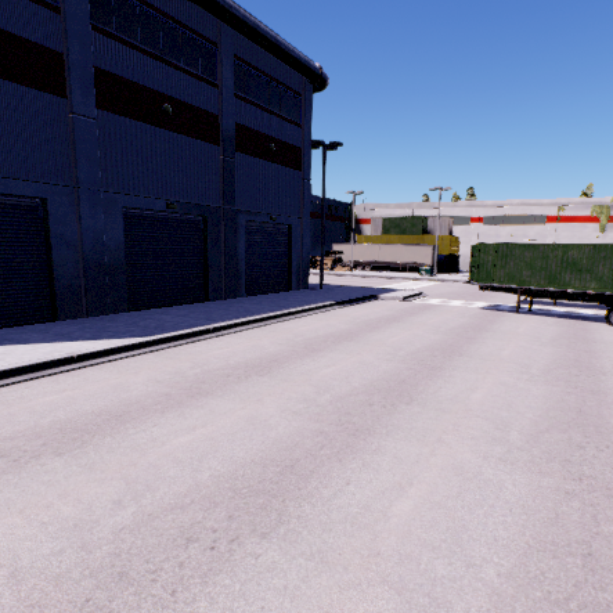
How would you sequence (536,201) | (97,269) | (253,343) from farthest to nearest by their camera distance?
(536,201) → (97,269) → (253,343)

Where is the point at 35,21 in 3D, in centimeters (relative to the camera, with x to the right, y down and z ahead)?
(-896, -939, 1569)

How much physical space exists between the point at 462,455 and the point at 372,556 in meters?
2.88

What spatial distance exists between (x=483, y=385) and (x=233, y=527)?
747cm

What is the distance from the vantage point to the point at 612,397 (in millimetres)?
9532

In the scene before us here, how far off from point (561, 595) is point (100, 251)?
18.1 meters

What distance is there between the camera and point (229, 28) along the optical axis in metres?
23.2

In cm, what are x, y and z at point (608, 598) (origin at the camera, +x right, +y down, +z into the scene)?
(280, 271, 384)

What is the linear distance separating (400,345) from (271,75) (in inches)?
778

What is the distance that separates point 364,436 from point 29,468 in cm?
500

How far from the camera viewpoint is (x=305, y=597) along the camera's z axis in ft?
12.7

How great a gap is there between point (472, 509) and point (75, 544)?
453cm

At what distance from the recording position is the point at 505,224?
2706 inches

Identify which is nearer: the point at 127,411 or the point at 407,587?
the point at 407,587

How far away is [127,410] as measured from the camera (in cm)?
851

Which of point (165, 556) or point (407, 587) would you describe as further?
point (165, 556)

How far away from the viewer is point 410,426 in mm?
7810

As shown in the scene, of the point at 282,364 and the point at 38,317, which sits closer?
the point at 282,364

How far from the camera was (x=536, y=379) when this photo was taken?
1086 centimetres

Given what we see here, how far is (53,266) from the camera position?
16.6m

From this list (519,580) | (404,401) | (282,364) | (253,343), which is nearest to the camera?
(519,580)

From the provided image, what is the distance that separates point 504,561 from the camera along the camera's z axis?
434cm

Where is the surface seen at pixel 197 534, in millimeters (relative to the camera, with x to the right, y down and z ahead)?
(-1193, 2522, 4776)
